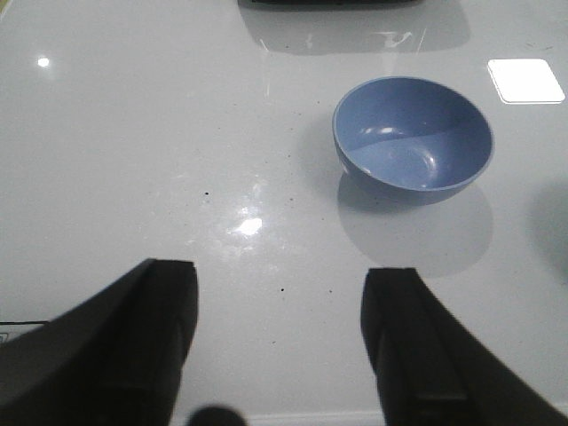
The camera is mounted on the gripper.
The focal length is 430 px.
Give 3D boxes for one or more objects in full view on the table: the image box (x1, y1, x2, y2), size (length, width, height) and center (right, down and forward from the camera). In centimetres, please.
- blue bowl: [333, 77, 493, 205]; [13.5, 12.9, 5.9]; [11.0, -5.7, 39.1] cm

